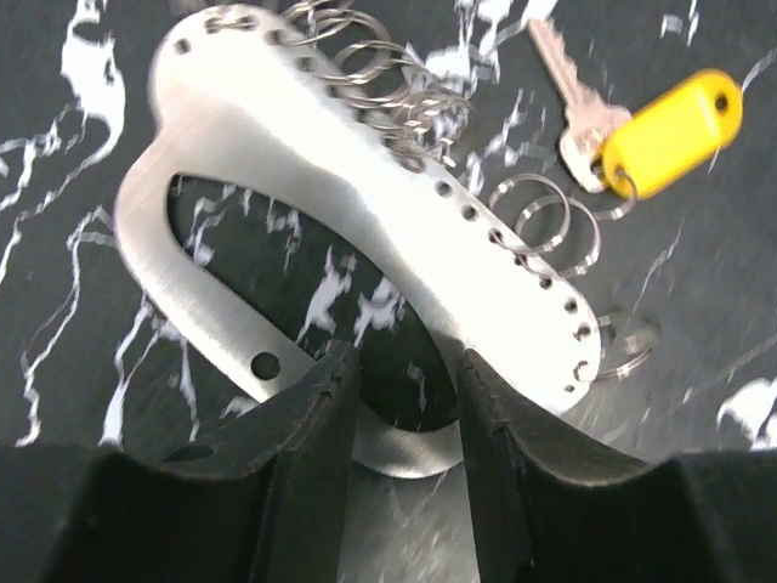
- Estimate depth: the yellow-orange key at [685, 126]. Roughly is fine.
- 15cm
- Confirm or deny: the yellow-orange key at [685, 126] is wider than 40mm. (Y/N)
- N
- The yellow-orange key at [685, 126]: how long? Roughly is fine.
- 5cm
